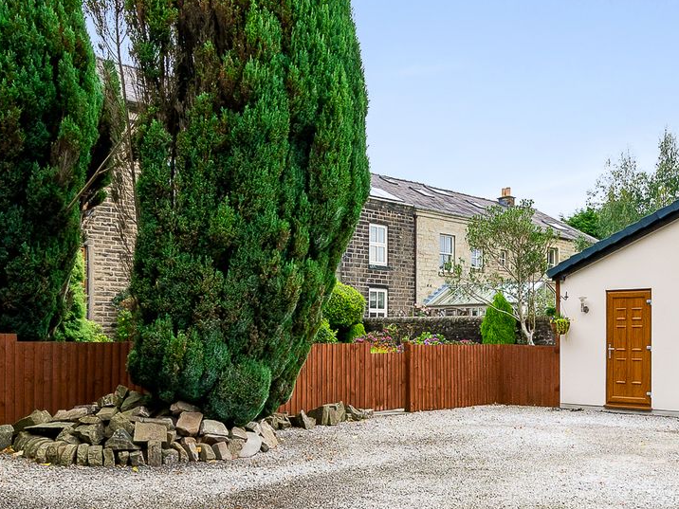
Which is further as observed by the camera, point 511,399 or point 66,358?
point 511,399

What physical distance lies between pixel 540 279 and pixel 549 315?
246cm

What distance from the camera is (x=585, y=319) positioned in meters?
14.0

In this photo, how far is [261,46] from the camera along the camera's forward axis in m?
8.83

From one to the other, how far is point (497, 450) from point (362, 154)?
3968 mm

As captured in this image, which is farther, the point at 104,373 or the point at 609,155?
the point at 609,155

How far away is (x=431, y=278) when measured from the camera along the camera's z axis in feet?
91.4

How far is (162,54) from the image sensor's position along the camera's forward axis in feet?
29.7

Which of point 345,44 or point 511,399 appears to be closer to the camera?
point 345,44

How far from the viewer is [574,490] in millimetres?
6660

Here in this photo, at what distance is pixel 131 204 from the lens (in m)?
11.0

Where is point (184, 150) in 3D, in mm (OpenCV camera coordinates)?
(-1601, -1108, 8820)

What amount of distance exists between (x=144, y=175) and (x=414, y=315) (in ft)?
59.0

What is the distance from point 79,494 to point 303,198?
12.8 ft

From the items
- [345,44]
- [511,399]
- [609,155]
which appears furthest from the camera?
[609,155]

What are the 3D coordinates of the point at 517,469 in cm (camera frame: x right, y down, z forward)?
(188, 224, 780)

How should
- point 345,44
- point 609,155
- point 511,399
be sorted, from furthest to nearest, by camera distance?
point 609,155
point 511,399
point 345,44

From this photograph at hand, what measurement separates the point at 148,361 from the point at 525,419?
21.1ft

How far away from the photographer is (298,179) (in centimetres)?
908

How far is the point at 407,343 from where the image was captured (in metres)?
14.8

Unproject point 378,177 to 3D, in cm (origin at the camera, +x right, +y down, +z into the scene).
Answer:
(169, -284, 2960)

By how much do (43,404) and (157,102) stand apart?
151 inches

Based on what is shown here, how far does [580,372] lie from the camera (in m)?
14.1
